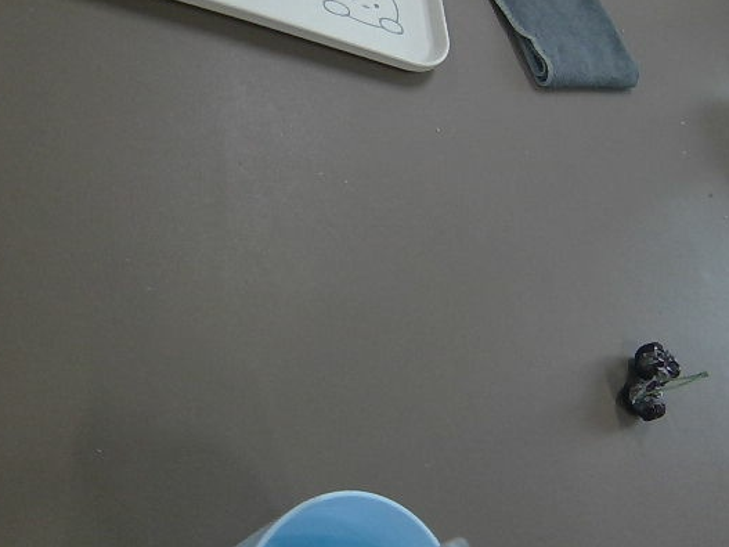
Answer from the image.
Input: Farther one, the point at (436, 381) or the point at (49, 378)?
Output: point at (436, 381)
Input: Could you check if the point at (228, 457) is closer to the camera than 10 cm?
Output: no
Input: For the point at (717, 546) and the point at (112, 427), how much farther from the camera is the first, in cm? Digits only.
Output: 12.8
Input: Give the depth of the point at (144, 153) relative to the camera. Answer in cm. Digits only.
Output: 31.0
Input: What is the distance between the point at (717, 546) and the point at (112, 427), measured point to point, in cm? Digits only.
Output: 34.9
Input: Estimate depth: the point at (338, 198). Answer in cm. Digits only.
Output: 35.5
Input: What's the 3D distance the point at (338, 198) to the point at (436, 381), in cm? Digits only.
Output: 11.2
